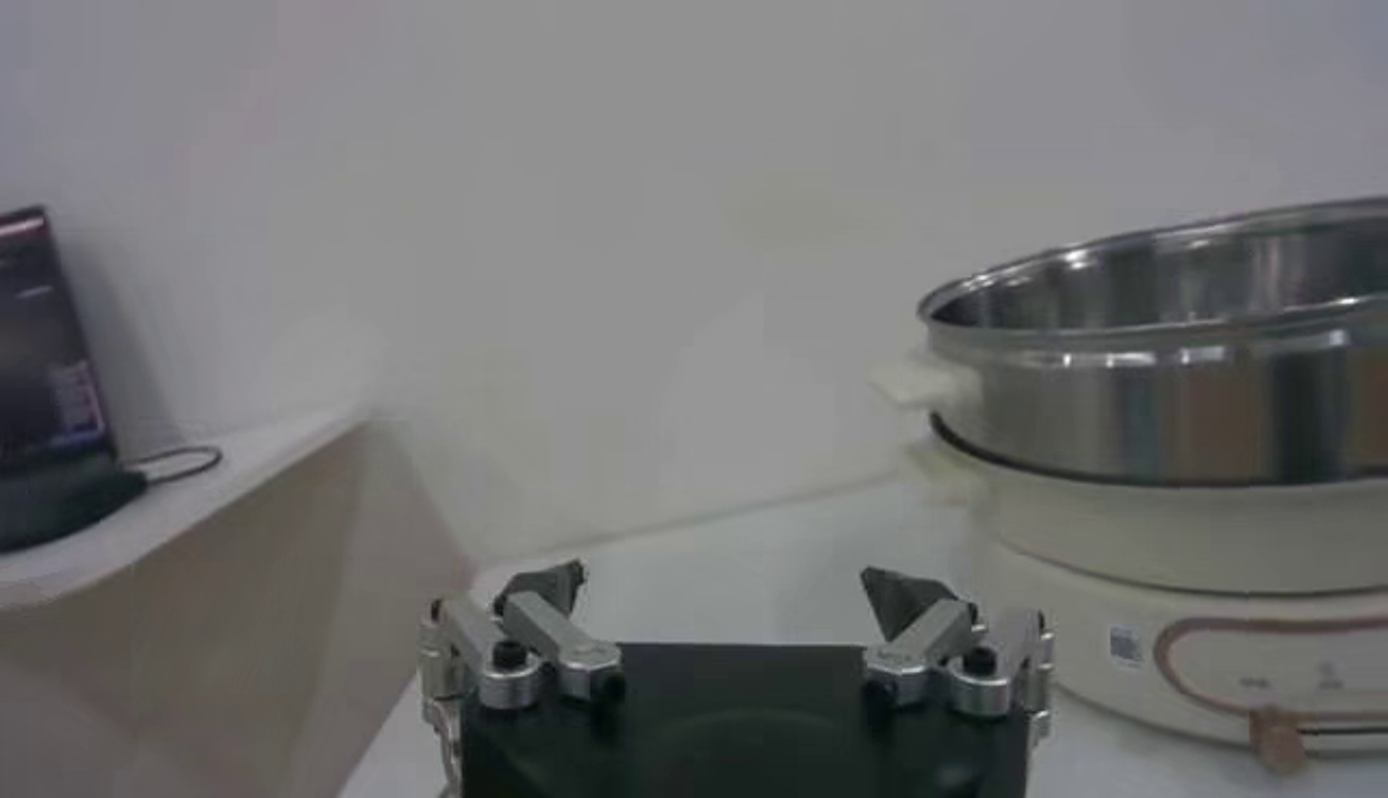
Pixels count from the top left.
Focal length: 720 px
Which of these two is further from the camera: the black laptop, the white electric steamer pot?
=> the black laptop
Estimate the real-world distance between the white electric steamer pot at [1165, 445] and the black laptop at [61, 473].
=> 0.683 m
